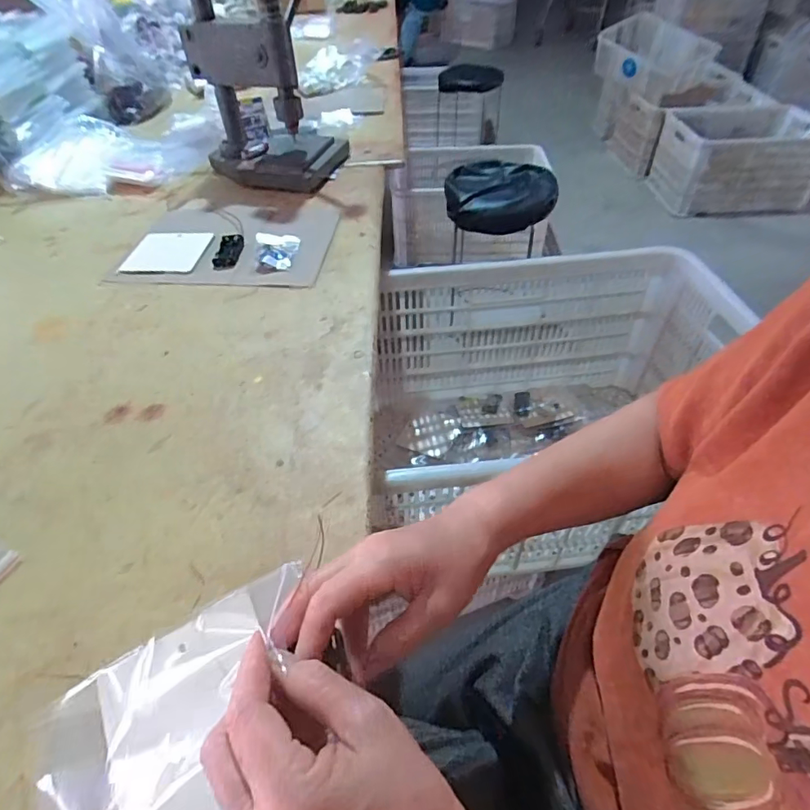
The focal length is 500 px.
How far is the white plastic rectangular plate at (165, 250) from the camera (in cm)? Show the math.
Endpoints: (117, 271), (213, 235)
Real size: about 13.9 cm
Size in the image = sqrt((213 - 117)^2 + (271 - 235)^2) = 103 px
Depth = focal length * real size / size in the image = 500 * 13.9 / 103 = 67.5 cm
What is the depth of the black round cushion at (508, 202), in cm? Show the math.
Endpoints: (443, 189), (557, 203)
Real size: about 32.9 cm
Size in the image = sqrt((557 - 443)^2 + (203 - 189)^2) = 115 px
Depth = focal length * real size / size in the image = 500 * 32.9 / 115 = 143.0 cm
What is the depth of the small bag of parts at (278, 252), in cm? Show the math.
Endpoints: (255, 241), (301, 241)
Real size: about 6.0 cm
Size in the image = 301 - 255 = 46 px
Depth = focal length * real size / size in the image = 500 * 6.0 / 46 = 65.2 cm
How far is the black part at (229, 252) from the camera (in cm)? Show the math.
Endpoints: (236, 234), (220, 270)
Real size: about 5.4 cm
Size in the image = sqrt((236 - 220)^2 + (270 - 234)^2) = 39 px
Depth = focal length * real size / size in the image = 500 * 5.4 / 39 = 69.2 cm
